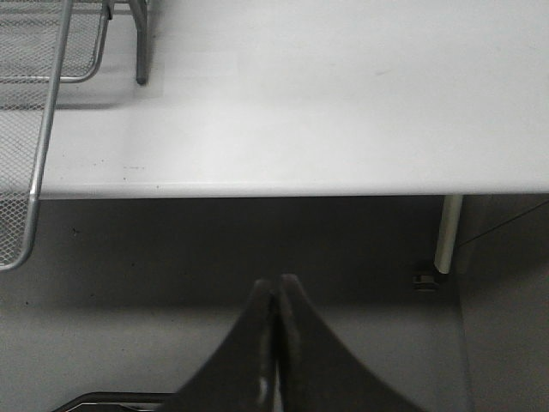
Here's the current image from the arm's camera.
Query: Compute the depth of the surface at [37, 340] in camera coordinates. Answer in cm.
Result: About 105.7 cm
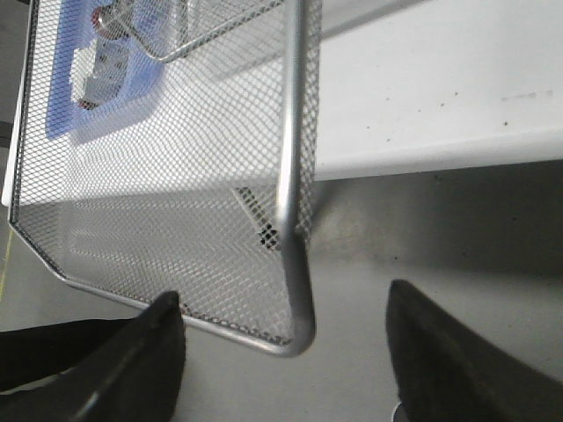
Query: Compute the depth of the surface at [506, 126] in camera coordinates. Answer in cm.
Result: About 19.3 cm
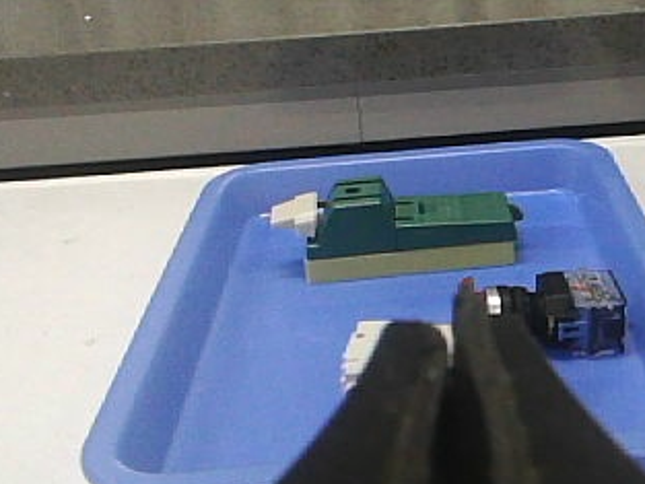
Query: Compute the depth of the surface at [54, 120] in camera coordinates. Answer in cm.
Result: About 77.9 cm
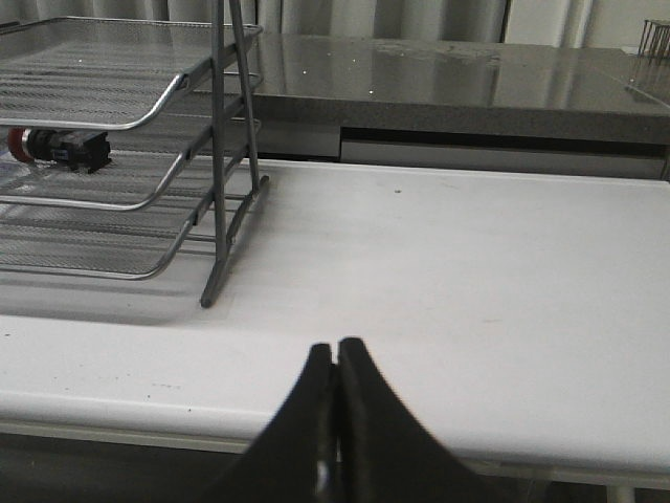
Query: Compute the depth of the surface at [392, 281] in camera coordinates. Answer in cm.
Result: About 49.0 cm
